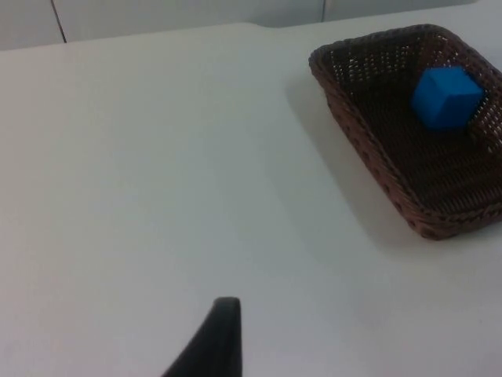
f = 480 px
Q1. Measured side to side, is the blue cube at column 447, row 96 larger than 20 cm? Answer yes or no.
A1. No.

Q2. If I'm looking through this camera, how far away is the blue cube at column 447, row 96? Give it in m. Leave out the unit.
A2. 0.528

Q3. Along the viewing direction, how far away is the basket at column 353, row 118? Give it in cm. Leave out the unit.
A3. 50.4

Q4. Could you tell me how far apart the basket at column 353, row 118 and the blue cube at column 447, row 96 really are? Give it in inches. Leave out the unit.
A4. 4.4

